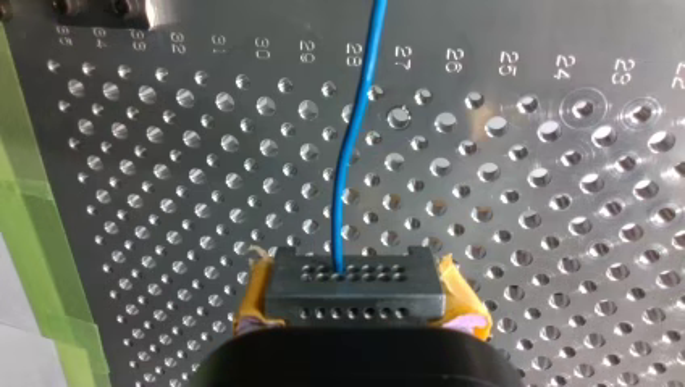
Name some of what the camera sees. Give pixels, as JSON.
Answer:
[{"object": "blue cable", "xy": [348, 162]}]

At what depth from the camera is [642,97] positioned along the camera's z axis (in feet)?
0.584

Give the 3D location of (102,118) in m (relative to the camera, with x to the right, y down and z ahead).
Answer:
(-0.121, -0.045, 0.245)

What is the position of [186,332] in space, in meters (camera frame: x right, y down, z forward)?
(-0.099, 0.079, 0.305)

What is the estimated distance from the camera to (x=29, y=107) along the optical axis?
254 mm

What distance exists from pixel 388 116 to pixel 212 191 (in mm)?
101

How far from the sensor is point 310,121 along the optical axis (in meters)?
0.216

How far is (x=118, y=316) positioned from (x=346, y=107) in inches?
8.46

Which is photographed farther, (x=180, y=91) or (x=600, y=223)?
(x=180, y=91)

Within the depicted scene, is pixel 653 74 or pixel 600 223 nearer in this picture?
pixel 653 74

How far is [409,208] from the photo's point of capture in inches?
8.82

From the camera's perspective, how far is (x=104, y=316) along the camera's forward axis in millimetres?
319

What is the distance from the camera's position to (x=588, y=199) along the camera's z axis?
20.1 centimetres

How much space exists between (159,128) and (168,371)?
6.94 inches

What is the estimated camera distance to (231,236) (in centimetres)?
25.9

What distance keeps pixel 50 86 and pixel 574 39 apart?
0.784ft

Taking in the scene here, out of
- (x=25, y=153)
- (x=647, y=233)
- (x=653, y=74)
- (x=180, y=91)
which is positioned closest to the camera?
(x=653, y=74)

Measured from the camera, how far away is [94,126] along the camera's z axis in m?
0.249
